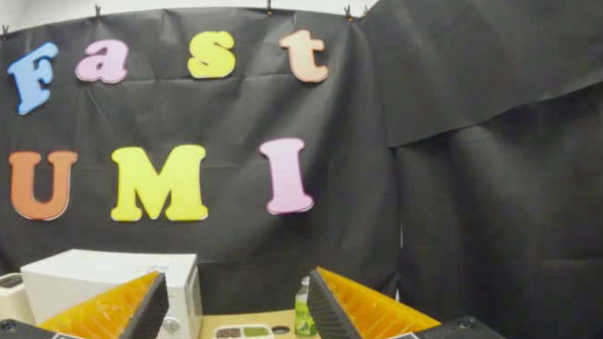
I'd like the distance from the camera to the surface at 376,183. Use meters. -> 1.046 meters
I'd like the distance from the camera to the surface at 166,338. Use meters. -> 0.481 meters
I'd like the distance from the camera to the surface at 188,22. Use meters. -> 1.011 meters
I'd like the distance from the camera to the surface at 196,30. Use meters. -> 1.018 meters
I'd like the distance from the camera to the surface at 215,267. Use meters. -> 0.893 meters
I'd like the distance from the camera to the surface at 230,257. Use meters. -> 0.913 meters
